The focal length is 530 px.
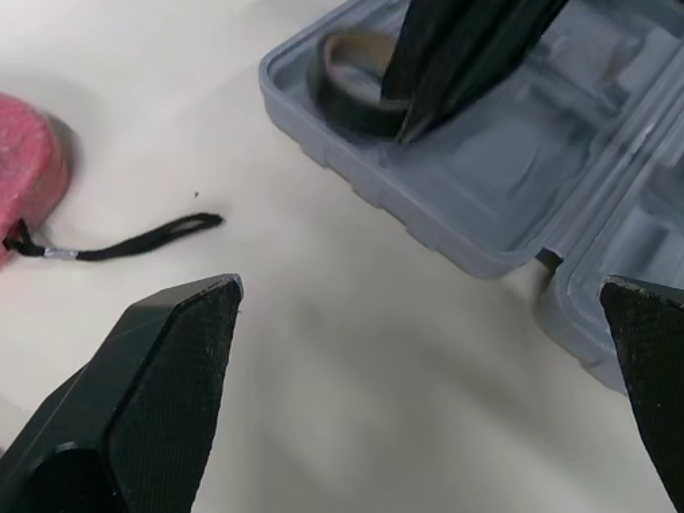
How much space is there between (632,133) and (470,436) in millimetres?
139

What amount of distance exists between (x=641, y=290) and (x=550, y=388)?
0.290 ft

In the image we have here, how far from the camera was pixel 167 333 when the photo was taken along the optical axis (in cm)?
7.3

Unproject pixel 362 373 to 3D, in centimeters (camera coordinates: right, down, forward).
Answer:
(0.7, 3.6, 16.1)

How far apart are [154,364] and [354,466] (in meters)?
0.096

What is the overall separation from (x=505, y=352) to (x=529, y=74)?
4.82 inches

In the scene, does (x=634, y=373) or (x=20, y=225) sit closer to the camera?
(x=634, y=373)

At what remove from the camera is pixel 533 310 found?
178 millimetres

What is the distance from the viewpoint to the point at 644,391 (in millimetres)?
85

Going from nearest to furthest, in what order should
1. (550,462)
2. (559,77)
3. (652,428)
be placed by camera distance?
(652,428) → (550,462) → (559,77)

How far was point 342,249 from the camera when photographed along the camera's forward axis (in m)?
0.180

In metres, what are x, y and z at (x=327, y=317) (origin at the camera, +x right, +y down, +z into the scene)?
(-0.004, 0.019, 0.168)

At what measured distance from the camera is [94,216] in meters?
0.176

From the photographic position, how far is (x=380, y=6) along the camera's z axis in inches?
8.59

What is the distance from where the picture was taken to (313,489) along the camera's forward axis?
0.144 meters

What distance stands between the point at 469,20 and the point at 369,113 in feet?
0.138

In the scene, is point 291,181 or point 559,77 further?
point 559,77

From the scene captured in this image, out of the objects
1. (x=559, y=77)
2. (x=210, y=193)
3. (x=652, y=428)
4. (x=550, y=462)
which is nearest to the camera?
(x=652, y=428)

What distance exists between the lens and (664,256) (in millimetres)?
188

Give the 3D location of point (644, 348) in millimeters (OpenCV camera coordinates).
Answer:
(51, 15, 86)

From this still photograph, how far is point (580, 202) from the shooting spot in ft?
0.610

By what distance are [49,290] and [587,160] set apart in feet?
0.636

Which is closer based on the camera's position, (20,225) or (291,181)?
(20,225)
